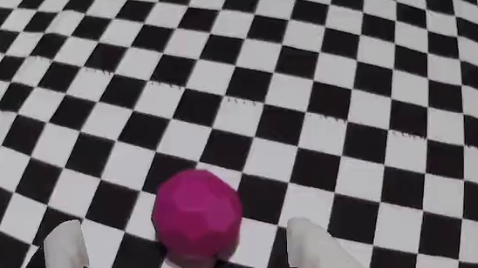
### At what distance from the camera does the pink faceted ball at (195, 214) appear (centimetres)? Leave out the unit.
16.4

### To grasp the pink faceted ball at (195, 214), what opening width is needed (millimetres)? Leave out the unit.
32

